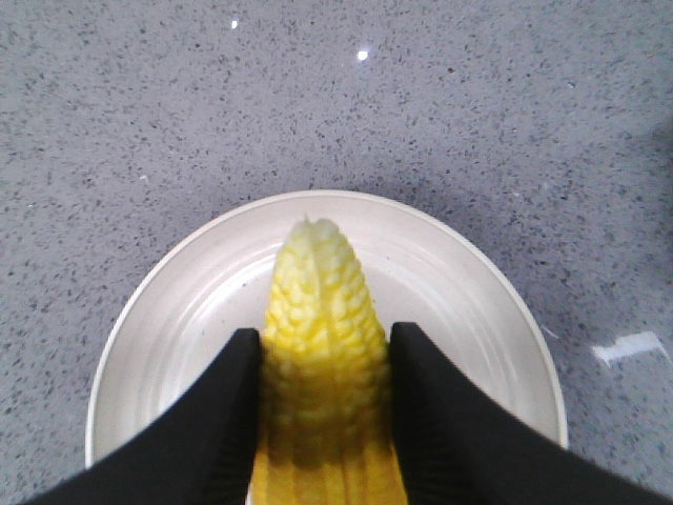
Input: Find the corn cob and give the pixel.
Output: (x=320, y=283)
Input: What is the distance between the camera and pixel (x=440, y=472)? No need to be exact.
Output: 64 millimeters
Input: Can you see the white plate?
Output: yes
